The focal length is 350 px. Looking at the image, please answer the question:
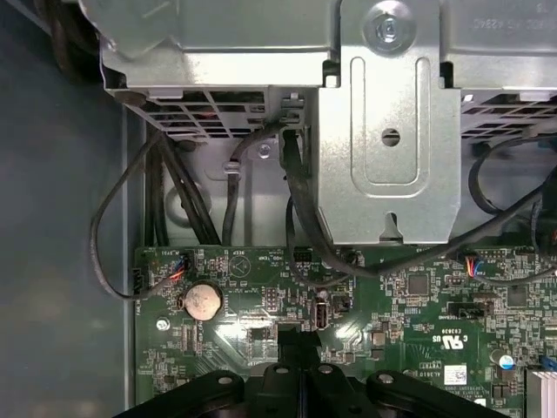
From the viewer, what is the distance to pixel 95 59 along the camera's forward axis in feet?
0.436

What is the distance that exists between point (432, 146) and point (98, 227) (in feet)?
0.483

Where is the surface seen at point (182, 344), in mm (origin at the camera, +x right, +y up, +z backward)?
(-55, -76, -198)

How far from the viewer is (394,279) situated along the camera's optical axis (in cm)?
19.9

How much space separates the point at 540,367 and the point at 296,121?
0.201 metres

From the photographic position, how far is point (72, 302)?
0.141m

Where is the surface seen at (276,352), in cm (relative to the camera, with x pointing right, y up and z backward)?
(-0.1, -8.0, -19.8)

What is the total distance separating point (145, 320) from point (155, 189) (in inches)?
3.07

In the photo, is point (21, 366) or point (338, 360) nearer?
point (21, 366)

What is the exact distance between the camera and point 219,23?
0.375 ft

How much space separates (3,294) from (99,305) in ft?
0.205

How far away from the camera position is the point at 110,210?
0.172 metres

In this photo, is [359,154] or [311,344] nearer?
[359,154]

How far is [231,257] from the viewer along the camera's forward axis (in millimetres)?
198

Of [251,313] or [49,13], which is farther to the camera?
[251,313]

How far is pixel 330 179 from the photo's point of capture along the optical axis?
11.5 centimetres

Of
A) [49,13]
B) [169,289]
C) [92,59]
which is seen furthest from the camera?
[169,289]

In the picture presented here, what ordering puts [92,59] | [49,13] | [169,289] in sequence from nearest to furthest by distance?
[49,13] → [92,59] → [169,289]

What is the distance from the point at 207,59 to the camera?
0.381 ft

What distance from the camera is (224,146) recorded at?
0.212 m

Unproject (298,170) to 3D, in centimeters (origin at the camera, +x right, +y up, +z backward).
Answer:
(0.8, 1.6, -12.8)

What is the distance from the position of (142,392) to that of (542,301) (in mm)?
240

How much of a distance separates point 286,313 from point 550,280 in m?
0.156
